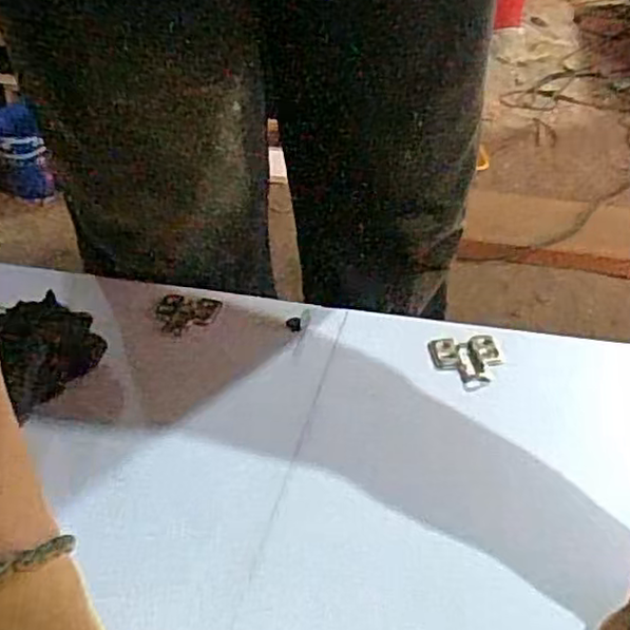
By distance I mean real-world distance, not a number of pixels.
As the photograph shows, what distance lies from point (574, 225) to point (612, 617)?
65.33 inches

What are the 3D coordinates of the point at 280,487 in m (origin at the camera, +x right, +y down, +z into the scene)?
(-0.021, 0.106, 0.447)

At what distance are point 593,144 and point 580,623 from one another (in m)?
2.094

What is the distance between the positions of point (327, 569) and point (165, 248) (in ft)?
1.033

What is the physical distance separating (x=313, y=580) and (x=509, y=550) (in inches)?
4.46

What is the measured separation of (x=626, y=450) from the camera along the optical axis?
1.677 feet

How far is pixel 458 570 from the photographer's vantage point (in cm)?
40.7

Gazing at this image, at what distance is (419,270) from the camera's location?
0.727 meters

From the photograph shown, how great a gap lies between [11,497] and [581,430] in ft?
1.309

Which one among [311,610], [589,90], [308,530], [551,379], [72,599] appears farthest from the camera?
[589,90]

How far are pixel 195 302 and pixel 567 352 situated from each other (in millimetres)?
302

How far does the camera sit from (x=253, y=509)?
0.432m

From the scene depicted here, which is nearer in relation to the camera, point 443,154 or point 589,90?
point 443,154

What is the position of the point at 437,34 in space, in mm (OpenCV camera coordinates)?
(99, -227, 558)

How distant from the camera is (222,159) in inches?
23.05

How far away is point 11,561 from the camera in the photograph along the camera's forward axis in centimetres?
27.1

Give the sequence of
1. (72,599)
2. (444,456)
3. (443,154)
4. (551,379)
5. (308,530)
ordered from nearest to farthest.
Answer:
1. (72,599)
2. (308,530)
3. (444,456)
4. (551,379)
5. (443,154)

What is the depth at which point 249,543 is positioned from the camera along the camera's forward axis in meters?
0.414

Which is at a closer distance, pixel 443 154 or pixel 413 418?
pixel 413 418

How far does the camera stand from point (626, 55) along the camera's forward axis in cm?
246.8

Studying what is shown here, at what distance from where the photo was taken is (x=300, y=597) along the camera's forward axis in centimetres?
39.2

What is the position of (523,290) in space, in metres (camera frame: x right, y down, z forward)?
(0.404, -0.048, 1.358)

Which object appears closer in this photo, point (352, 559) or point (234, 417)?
point (352, 559)
